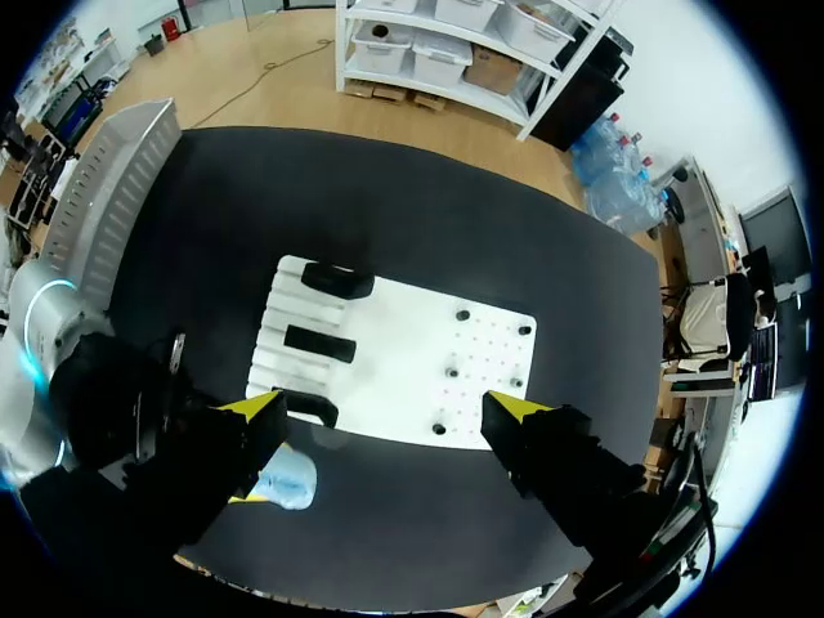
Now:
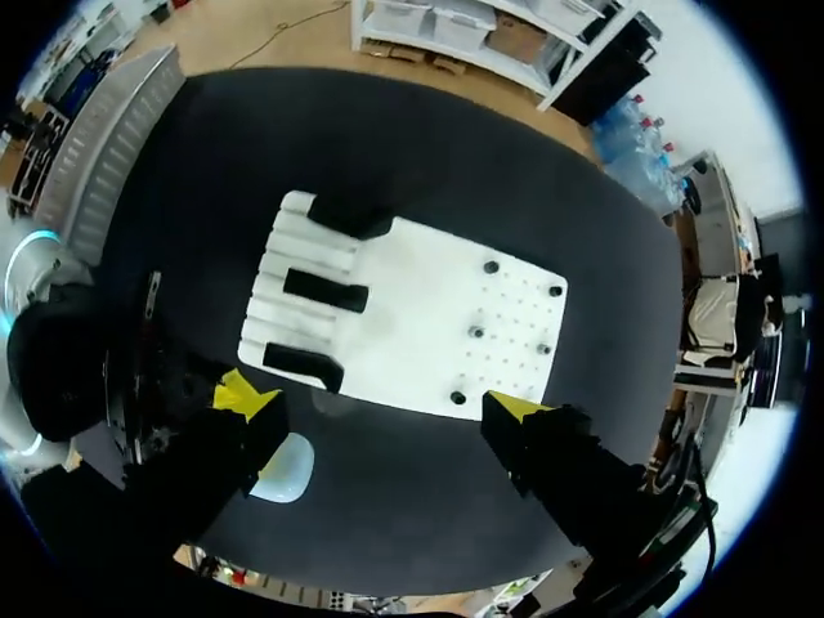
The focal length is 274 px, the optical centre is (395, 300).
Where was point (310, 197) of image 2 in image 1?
[303, 262]
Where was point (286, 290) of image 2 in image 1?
[286, 343]
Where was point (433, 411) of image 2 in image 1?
[418, 441]
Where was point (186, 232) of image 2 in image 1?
[192, 287]
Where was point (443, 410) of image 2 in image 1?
[426, 440]
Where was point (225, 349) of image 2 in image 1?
[234, 391]
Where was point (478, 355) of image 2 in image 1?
[454, 392]
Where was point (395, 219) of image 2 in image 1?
[376, 279]
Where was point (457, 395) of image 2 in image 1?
[438, 427]
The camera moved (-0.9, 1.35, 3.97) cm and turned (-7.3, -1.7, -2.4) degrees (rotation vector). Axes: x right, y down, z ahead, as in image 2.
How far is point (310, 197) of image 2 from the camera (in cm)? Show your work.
In image 1: (303, 262)
Lens distortion: too large to triangulate
Estimated depth ≈ 22.3 cm
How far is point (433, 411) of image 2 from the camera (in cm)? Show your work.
In image 1: (418, 441)
Lens distortion: too large to triangulate
Estimated depth ≈ 22.6 cm
